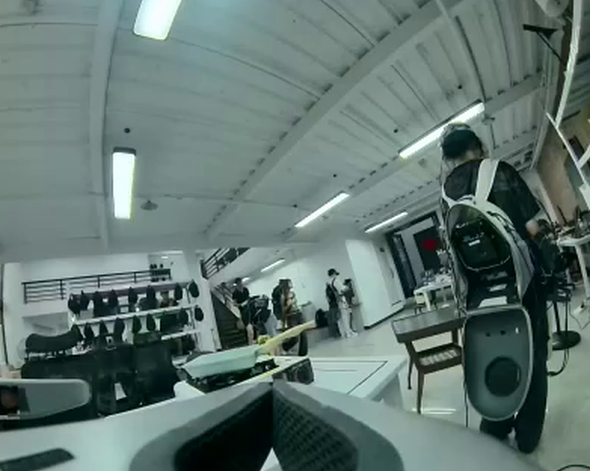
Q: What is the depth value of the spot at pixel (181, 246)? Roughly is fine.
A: 13 ft.
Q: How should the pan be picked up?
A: By its handle, keeping it level
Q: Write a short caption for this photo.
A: People stand around a bright workshop with a pan on a burner in the foreground.
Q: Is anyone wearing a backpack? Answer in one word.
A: Yes
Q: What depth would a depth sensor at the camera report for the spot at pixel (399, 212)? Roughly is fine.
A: 17 ft.
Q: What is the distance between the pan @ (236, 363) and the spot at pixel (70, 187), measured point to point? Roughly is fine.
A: 10 ft.
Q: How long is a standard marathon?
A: About 42.2 kilometres
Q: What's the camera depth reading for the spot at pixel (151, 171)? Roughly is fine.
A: 8 ft.
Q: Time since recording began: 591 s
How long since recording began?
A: It has been 591 seconds since recording began.
